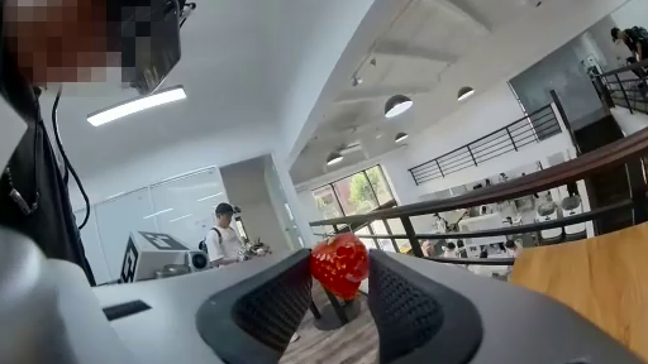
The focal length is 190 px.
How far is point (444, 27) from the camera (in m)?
2.291
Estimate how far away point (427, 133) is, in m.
4.574
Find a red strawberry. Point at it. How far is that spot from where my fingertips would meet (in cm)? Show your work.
Where the fingertips would meet: pixel (327, 256), depth: about 10.7 cm
Red strawberry: pixel (341, 262), depth: about 7.7 cm
Forward = object depth - fingertip depth = 7.7 - 10.7 = -3.0 cm
Right of the fingertips: about 0.8 cm
Down from the fingertips: about -1.2 cm
Distance = sqrt(forward^2 + right^2 + down^2) = sqrt((-3.0)^2 + 0.8^2 + (-1.2)^2) = 3.3 cm
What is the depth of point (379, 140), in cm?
470.0
